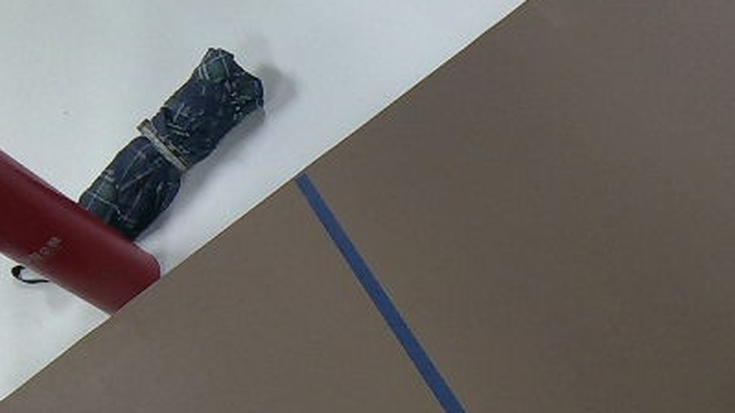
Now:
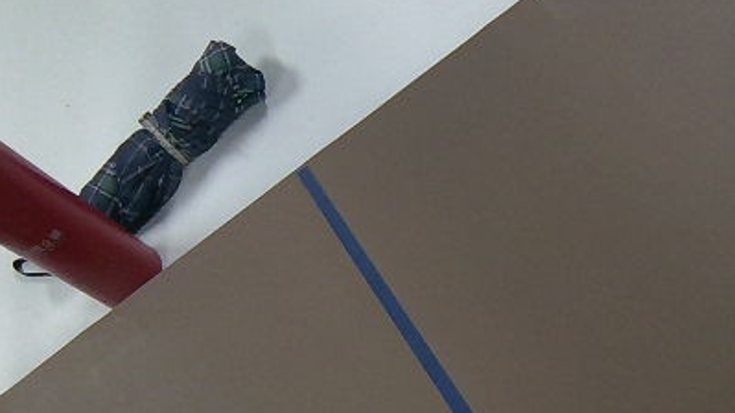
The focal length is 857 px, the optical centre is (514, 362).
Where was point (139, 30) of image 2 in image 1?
[137, 37]
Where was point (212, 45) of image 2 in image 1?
[211, 52]
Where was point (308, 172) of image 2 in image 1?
[306, 179]
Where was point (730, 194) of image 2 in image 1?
[726, 201]
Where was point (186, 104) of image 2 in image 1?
[185, 111]
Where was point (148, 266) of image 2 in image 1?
[147, 273]
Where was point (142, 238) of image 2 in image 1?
[141, 245]
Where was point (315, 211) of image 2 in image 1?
[313, 218]
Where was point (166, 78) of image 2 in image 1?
[165, 85]
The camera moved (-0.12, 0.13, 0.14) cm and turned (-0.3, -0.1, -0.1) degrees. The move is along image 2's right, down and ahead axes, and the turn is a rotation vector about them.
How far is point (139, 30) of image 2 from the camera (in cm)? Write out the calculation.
Same point in image 1: (137, 37)
Lens distortion: small
Corrected for the turn = (137, 37) rotated by (0.3, 0.1, 0.1) degrees = (139, 31)
Shift in y = 31 - 30 = 1 px, too small to triangulate
Depth: about 88.5 cm
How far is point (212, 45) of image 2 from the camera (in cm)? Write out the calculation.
Same point in image 1: (211, 52)
Lens distortion: small
Corrected for the turn = (211, 52) rotated by (0.3, 0.1, 0.1) degrees = (213, 47)
Shift in y = 47 - 45 = 2 px, too small to triangulate
Depth: about 79.1 cm
